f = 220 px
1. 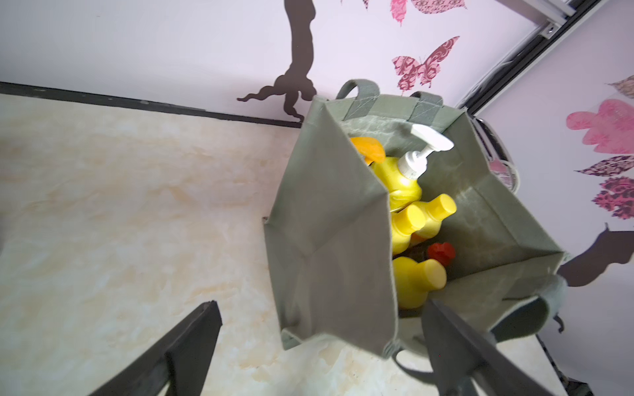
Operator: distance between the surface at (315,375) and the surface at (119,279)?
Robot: ~31.8 centimetres
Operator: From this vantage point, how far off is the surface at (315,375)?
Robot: ~34.7 centimetres
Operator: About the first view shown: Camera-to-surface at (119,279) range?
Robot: ~31.4 centimetres
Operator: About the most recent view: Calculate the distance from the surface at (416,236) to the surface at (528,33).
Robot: ~71.1 centimetres
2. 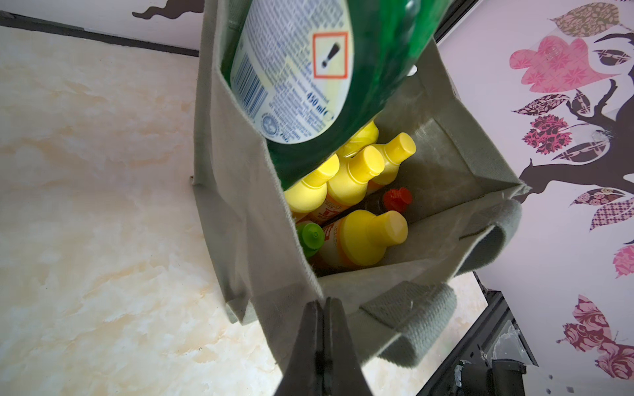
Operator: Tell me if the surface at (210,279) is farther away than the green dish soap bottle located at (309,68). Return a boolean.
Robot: true
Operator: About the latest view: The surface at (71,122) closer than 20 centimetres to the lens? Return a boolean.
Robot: false
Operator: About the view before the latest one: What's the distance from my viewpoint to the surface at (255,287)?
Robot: ~37.5 centimetres
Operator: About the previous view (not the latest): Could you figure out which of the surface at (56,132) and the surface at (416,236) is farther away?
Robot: the surface at (56,132)
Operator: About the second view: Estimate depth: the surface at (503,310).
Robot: ~63.5 centimetres
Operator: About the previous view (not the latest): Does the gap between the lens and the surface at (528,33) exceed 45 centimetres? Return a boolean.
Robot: true
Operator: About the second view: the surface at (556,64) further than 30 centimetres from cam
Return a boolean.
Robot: true
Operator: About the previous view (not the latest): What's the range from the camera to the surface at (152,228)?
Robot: ~35.9 centimetres
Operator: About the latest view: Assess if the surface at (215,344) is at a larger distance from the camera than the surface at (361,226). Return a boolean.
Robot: true
